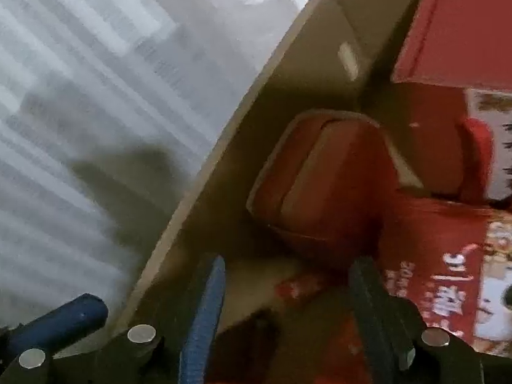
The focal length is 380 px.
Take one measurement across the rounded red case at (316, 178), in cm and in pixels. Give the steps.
Real size ≈ 7.7 cm
Opposite edges: (269, 157), (384, 210)
Size in pixels = √((384 − 269)² + (210 − 157)²) = 127 px
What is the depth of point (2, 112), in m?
0.26
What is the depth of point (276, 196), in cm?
21.7
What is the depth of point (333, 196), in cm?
19.9
